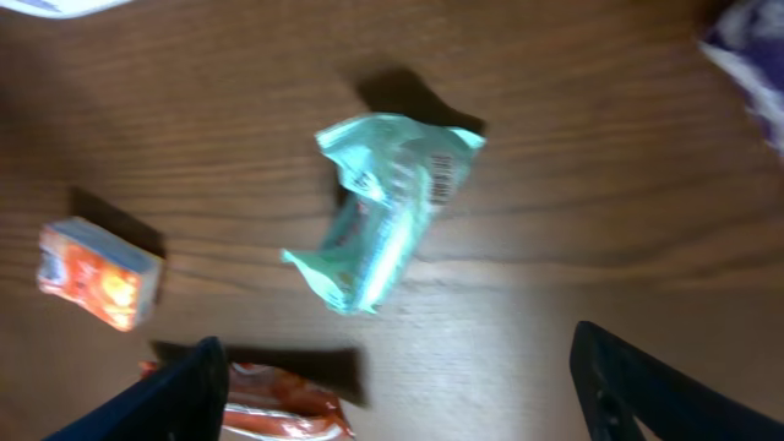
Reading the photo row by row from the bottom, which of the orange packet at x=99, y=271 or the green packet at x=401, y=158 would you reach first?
the orange packet
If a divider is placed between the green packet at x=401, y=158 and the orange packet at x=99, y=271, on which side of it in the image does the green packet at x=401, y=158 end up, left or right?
right
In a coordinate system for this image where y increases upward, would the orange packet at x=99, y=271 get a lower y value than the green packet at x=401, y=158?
yes
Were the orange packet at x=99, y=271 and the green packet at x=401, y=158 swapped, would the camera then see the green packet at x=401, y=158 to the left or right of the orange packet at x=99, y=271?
left
